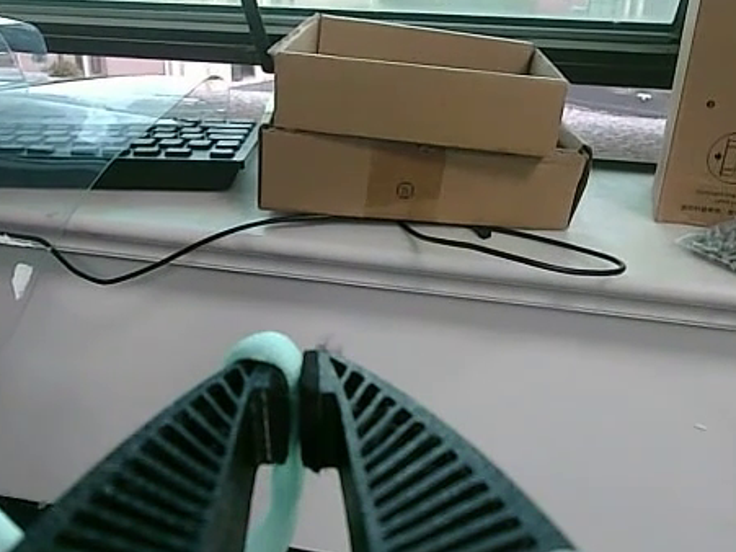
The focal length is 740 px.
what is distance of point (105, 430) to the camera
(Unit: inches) about 18.3 inches
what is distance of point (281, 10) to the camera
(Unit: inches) about 25.8 inches
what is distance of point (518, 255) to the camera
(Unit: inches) about 14.4 inches
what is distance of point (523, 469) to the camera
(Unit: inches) about 17.3 inches
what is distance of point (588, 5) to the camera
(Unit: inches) about 24.6 inches
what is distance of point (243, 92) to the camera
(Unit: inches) about 20.4 inches
